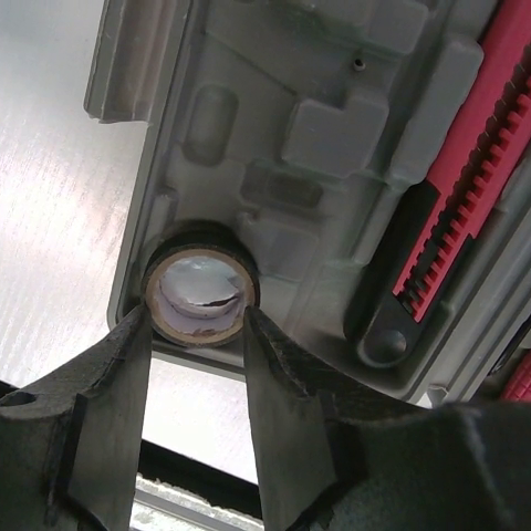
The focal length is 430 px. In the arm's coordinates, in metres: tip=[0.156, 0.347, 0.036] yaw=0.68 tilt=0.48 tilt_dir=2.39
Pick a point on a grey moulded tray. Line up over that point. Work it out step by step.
Grey moulded tray: pixel (294, 115)
Spot straight below the gripper: (198, 299)
Gap right in the image: about 0.029 m
Gap up in the image: about 0.065 m
Image right, in the arm's axes = (cos(yaw), sin(yaw)) = (cos(0.68), sin(0.68)) = (0.778, 0.629)
Image up, in the arm's axes = (-sin(yaw), cos(yaw)) = (-0.629, 0.778)
Move = gap right * image right + gap up * image up = 0.029 * (0.778, 0.629) + 0.065 * (-0.629, 0.778) = (-0.018, 0.069) m
New position = tip + move = (0.156, 0.347) + (-0.018, 0.069) = (0.138, 0.416) m
Distance to move = sqrt((-0.018)^2 + 0.069^2) = 0.071 m
Lined up before moving (within 0.02 m)? 0.071 >= 0.02, so no
